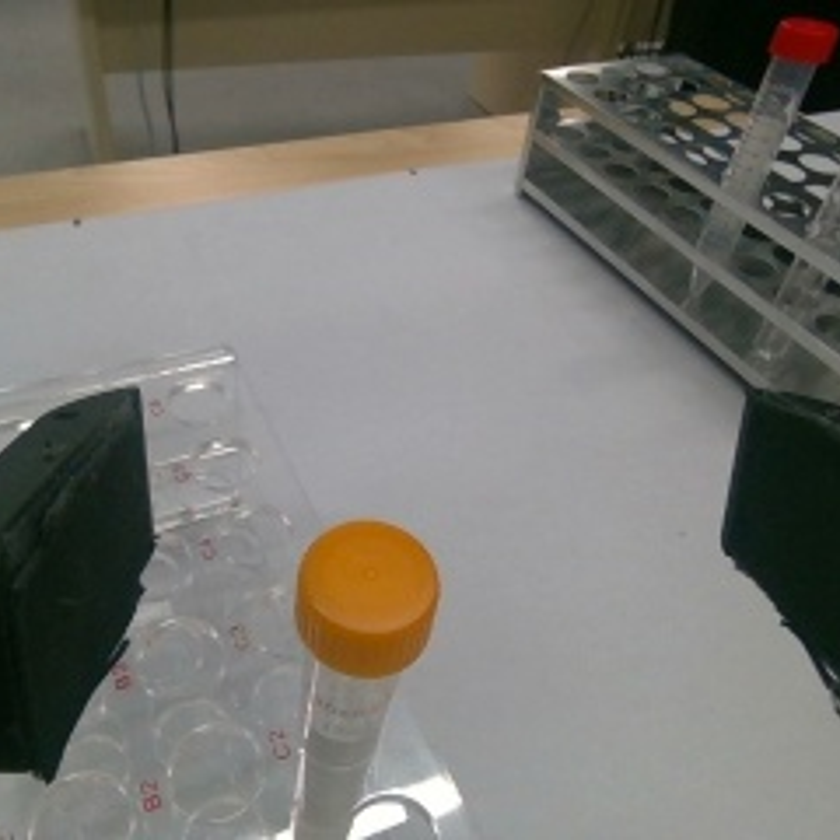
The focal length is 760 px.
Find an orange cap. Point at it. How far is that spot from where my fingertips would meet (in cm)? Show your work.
Where the fingertips would meet: pixel (428, 433), depth ≈ 11.2 cm
Orange cap: pixel (369, 572), depth ≈ 11.1 cm
Forward = object depth - fingertip depth = 11.1 - 11.2 = -0.1 cm
Right of the fingertips ≈ -0.9 cm
Down from the fingertips ≈ 2.0 cm
Distance = √(forward² + right² + down²) = √((-0.1)² + (-0.9)² + 2.0²) = 2.2 cm
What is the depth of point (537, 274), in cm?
39.4
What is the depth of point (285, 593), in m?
0.170
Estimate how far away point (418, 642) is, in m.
0.109
